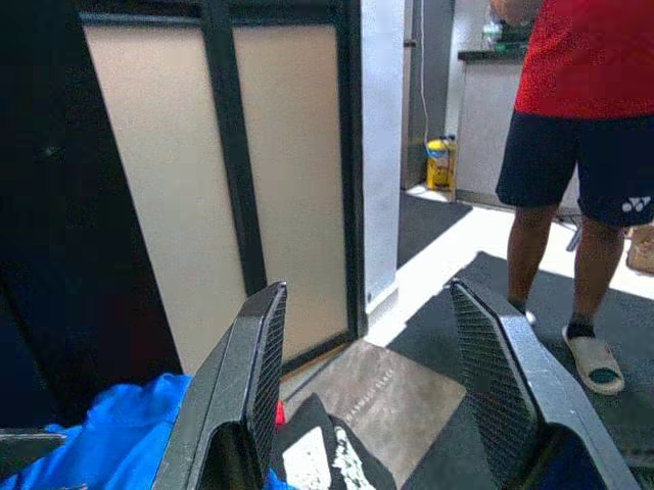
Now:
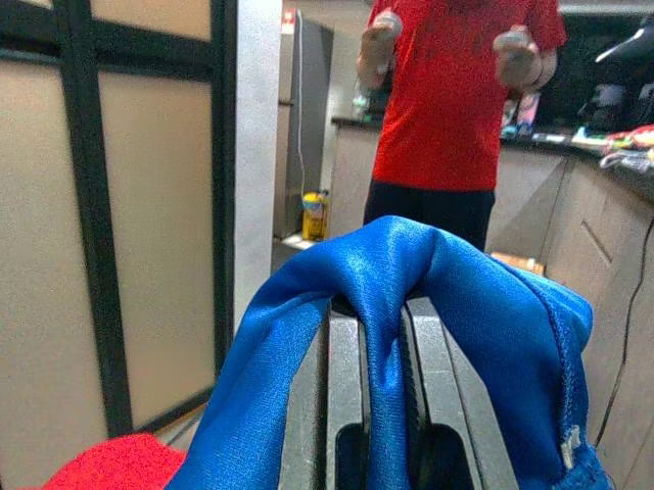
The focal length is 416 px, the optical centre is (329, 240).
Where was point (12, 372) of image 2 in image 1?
[182, 308]
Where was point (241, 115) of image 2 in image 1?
[367, 57]
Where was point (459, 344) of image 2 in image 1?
out of view
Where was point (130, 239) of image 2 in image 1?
[267, 190]
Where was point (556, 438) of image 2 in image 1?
out of view
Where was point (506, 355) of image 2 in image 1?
out of view
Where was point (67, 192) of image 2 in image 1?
[213, 147]
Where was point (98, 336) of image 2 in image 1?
[245, 281]
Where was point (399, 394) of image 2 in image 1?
out of view
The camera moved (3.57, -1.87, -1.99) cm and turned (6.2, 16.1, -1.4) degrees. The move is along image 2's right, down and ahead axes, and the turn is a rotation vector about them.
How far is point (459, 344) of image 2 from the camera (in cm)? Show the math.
Same point in image 1: out of view, so can't triangulate
Depth by eye: about 10.3 cm
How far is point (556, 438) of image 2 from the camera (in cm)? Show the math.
Same point in image 1: out of view, so can't triangulate
Depth by eye: about 9.7 cm
